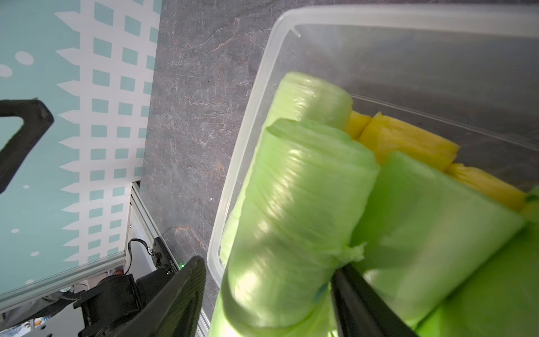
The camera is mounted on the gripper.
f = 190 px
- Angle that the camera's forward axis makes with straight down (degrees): 38
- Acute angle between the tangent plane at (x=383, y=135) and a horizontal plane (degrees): 12
